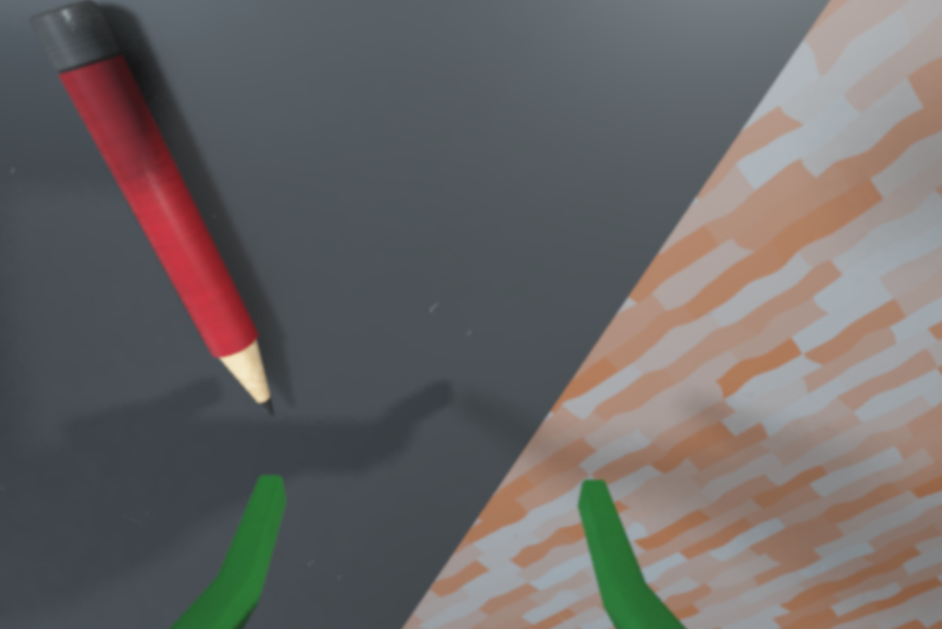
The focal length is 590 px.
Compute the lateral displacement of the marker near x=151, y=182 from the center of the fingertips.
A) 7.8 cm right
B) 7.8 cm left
B)

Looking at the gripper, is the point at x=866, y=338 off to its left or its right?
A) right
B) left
A)

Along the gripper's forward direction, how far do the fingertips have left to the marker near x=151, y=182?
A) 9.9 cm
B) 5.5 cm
B)

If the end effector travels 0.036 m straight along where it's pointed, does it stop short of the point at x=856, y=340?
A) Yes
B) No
A)

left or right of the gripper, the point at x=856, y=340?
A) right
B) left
A)

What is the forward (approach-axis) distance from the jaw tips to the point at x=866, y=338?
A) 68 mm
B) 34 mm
A)

